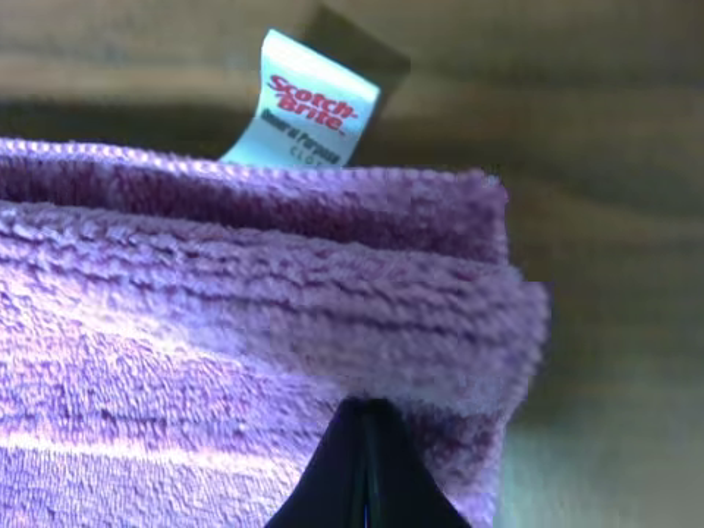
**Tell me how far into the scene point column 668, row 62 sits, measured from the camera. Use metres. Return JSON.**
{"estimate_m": 0.077}

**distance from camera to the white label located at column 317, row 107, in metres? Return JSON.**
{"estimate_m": 0.089}

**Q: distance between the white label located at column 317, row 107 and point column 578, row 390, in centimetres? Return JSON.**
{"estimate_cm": 7.5}

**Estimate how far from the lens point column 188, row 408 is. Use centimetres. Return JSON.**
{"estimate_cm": 10.3}

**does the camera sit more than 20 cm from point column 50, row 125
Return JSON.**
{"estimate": false}

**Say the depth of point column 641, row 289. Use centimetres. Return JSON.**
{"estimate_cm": 8.6}

